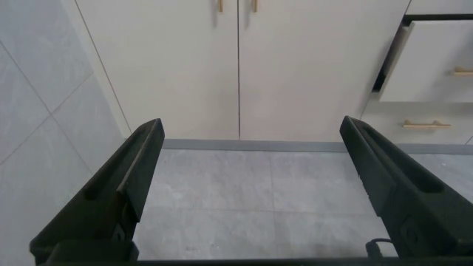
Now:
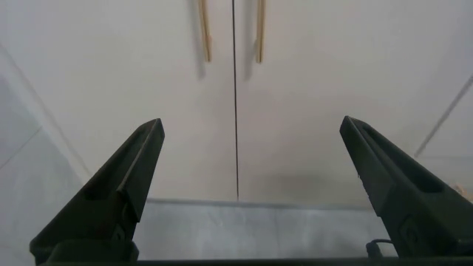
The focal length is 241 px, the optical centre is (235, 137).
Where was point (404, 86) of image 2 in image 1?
[354, 32]
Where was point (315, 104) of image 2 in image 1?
[297, 46]
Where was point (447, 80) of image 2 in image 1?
[381, 27]
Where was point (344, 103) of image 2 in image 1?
[316, 45]
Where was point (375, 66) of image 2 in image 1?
[334, 16]
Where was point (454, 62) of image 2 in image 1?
[383, 14]
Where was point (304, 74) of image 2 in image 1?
[288, 23]
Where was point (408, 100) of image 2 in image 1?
[358, 43]
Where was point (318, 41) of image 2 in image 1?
out of view
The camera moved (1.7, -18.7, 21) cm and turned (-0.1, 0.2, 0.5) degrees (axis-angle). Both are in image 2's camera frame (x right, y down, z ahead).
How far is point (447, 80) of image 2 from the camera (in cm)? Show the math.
Same point in image 1: (381, 27)
Lens distortion: small
Without the rotation = (381, 27) rotated by (0.1, -0.2, -0.5) degrees = (379, 25)
Shift in x = 379 - 447 = -68 px
Pixels from centre = 379 - 235 = 144 px
Depth = (focal length * move right - pixels from centre * move ahead) / shift = (241 * 1.7 - 144 * 21) / (-68) = (409.7 - 3024) / (-68) = -2614.3 / (-68) = 38.4 cm
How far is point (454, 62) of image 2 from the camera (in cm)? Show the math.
Same point in image 1: (383, 14)
Lens distortion: small
Without the rotation = (383, 14) rotated by (0.1, -0.2, -0.5) degrees = (381, 12)
Shift in x = 381 - 454 = -73 px
Pixels from centre = 381 - 235 = 146 px
Depth = (focal length * move right - pixels from centre * move ahead) / shift = (241 * 1.7 - 146 * 21) / (-73) = (409.7 - 3066) / (-73) = -2656.3 / (-73) = 36.4 cm
